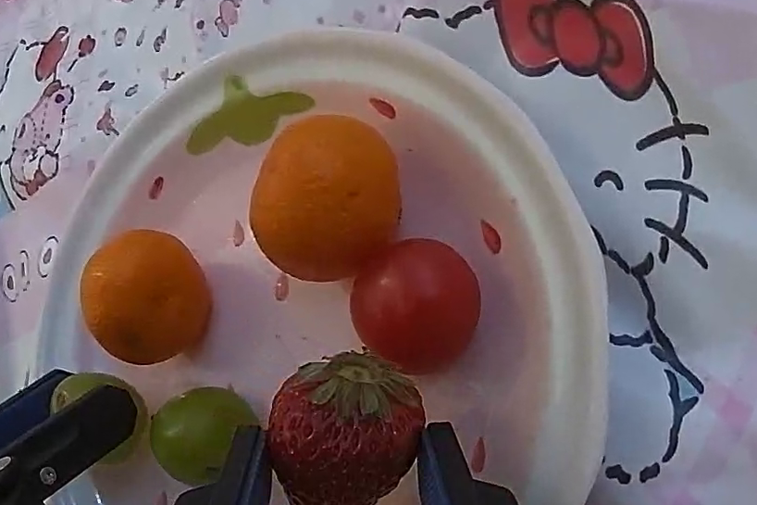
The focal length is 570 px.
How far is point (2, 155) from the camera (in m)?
0.253
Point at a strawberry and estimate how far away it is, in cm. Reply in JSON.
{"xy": [344, 441], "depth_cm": 10.7}
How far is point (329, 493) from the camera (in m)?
0.111
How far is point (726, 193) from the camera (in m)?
0.105
